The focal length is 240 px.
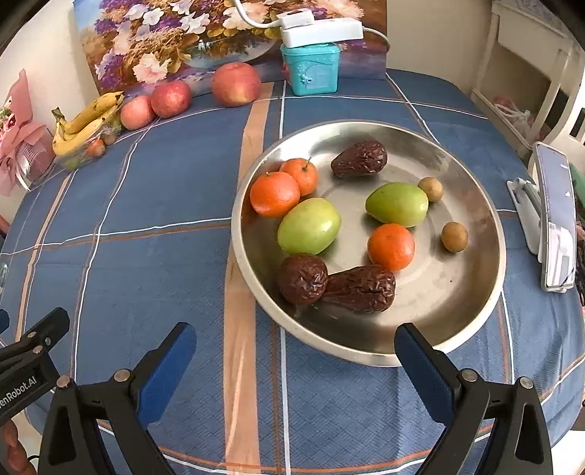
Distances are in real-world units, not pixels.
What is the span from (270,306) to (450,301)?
13.9 centimetres

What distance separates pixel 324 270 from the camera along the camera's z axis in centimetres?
14.5

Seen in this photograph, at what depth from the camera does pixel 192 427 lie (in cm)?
12.4

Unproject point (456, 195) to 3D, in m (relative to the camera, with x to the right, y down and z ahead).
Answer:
(0.162, -0.045, 0.194)

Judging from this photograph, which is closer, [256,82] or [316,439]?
[316,439]

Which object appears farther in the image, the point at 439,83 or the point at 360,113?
the point at 439,83

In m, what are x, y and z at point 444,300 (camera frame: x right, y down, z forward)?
(0.121, 0.047, 0.157)

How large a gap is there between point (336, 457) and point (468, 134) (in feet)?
1.362

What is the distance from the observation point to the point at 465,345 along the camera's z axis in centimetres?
13.6

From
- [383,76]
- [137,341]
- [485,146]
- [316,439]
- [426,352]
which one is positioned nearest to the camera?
[426,352]

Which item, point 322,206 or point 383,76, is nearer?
point 322,206

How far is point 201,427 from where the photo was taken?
12.4cm

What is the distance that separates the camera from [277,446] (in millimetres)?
116

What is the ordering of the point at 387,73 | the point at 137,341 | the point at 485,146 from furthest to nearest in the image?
the point at 387,73 → the point at 485,146 → the point at 137,341

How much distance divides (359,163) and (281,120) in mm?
128

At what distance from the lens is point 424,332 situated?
14.0 centimetres

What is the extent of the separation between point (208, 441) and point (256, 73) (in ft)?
1.428

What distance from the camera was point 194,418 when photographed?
0.128m

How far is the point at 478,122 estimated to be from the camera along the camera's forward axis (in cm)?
28.2

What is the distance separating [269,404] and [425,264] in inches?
6.36

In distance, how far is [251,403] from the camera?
0.134 meters

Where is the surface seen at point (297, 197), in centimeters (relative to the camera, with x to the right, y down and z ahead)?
(0.4, -3.0, 18.1)

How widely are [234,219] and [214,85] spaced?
0.256m
